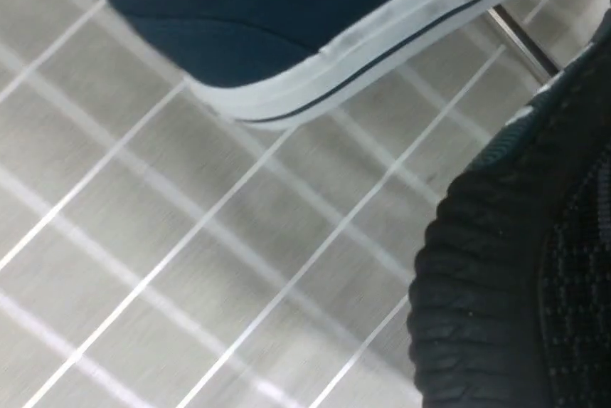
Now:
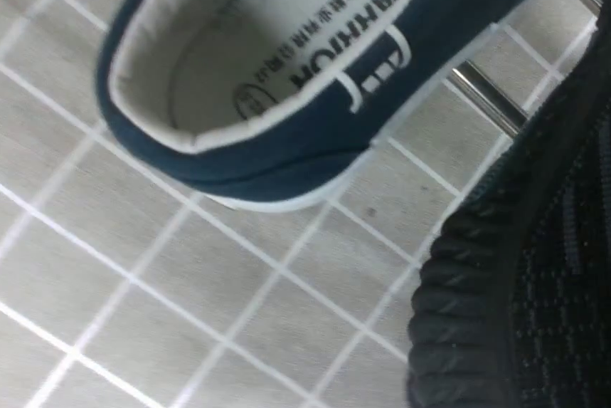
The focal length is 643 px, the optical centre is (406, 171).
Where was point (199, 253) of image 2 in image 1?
[292, 181]
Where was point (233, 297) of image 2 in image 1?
[320, 226]
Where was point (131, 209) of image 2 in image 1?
[233, 134]
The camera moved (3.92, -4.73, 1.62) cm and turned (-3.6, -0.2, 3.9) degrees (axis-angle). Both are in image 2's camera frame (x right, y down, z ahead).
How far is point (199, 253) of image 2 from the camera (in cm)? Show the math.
In image 1: (292, 181)
Lens distortion: small
With the camera's turn undone = (292, 181) rotated by (3.6, 0.2, -3.9) degrees = (294, 148)
Disparity in y = 148 - 253 = -105 px
Pixels from centre = 148 - 171 = -23 px
Depth = (focal length × move down - pixels from centre × move ahead) / disparity = (643 × (-4.73) - (-23) × 1.62) / (-105) = (-3041.39 - (-37.26)) / (-105) = -3004.13 / (-105) = 28.6 cm
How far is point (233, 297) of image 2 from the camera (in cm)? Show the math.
In image 1: (320, 226)
Lens distortion: small
With the camera's turn undone = (320, 226) rotated by (3.6, 0.2, -3.9) degrees = (325, 191)
Disparity in y = 191 - 297 = -106 px
Pixels from centre = 191 - 171 = 20 px
Depth = (focal length × move down - pixels from centre × move ahead) / disparity = (643 × (-4.73) - 20 × 1.62) / (-106) = (-3041.39 - 32.4) / (-106) = -3073.79 / (-106) = 29.0 cm
